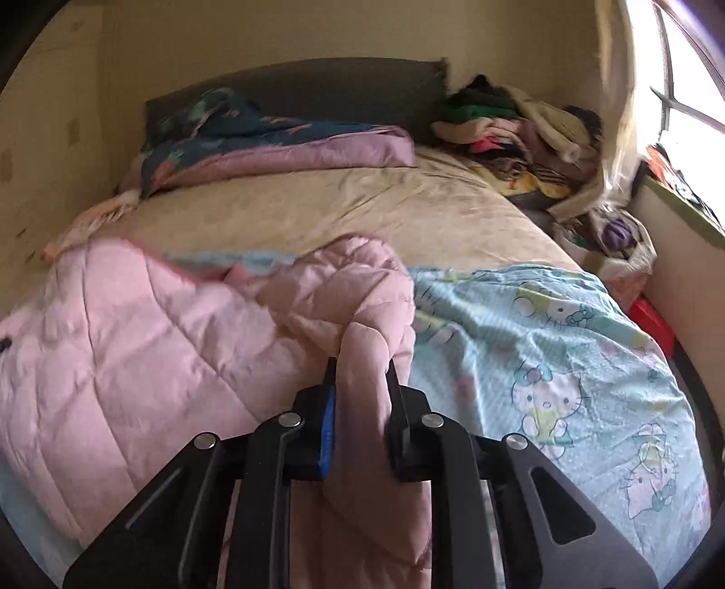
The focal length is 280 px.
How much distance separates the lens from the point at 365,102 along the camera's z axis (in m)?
1.368

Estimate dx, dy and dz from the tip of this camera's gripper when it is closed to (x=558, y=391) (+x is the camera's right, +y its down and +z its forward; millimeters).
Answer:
(196, 56, 85)

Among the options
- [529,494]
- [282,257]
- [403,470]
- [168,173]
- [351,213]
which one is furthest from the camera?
[168,173]

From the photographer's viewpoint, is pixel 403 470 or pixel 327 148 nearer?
pixel 403 470

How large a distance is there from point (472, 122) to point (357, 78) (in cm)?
77.4

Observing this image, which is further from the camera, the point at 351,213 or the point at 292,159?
the point at 292,159

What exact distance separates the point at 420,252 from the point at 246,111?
1450 mm

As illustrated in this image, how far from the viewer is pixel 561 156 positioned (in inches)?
36.81

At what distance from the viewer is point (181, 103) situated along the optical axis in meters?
1.247

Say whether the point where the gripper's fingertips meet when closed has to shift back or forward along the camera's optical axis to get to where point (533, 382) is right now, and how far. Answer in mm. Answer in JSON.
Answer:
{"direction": "forward", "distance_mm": 97}

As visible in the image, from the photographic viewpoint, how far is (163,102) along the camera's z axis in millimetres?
1224

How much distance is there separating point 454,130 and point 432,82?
0.449m

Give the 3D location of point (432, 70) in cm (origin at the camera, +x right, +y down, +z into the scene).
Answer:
(44.8, -142.3, 126.4)

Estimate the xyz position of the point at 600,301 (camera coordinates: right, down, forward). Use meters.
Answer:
(0.364, 0.004, 0.307)

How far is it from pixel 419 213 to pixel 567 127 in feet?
4.159

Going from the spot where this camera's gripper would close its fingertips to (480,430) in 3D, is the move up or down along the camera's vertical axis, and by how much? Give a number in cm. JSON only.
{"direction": "down", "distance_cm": 6.9}

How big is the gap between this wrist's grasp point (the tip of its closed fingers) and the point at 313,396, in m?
0.044

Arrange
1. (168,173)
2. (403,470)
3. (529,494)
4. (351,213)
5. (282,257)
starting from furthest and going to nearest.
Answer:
1. (168,173)
2. (351,213)
3. (282,257)
4. (403,470)
5. (529,494)

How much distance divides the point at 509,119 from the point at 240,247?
4.556 feet

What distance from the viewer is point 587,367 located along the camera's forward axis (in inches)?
8.95

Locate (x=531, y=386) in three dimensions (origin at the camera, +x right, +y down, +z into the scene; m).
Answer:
(0.166, 0.086, 0.224)

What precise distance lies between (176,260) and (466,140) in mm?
1343

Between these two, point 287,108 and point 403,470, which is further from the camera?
point 287,108

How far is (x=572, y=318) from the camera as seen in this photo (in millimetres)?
282

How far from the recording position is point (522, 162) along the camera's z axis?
3.507 feet

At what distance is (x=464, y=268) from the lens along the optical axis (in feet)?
1.310

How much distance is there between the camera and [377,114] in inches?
55.24
